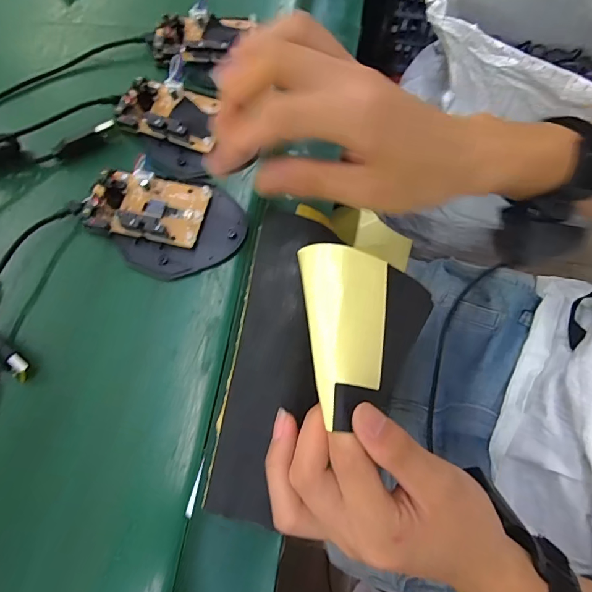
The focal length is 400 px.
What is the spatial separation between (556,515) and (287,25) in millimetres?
405

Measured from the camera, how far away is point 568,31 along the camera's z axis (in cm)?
55.9

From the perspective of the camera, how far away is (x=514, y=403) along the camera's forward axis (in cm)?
36.6

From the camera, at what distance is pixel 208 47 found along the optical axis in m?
0.310

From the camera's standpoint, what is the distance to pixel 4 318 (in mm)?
267

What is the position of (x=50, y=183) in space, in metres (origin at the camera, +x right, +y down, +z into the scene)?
(-0.178, -0.082, 0.294)

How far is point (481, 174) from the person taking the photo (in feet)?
0.751

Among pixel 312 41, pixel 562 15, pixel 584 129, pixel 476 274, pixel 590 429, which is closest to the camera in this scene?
pixel 312 41

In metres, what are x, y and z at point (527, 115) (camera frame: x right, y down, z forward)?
(0.220, -0.172, 0.384)

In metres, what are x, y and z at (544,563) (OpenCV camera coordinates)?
(0.145, 0.156, 0.237)

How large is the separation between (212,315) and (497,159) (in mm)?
192

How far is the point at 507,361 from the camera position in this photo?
394 mm

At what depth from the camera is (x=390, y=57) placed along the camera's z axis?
2.840 ft

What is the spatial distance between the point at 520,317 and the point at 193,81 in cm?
37.5

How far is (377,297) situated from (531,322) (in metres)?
0.256

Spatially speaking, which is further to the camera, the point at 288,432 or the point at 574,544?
the point at 574,544

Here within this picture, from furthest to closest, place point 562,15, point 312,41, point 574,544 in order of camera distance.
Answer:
1. point 562,15
2. point 574,544
3. point 312,41

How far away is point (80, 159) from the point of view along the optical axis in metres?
0.299

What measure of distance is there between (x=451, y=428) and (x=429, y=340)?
0.099 meters

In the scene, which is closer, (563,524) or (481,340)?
(563,524)

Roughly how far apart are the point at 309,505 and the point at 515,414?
23.9 centimetres

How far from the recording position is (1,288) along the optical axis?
10.70 inches

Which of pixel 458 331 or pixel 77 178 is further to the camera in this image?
pixel 458 331
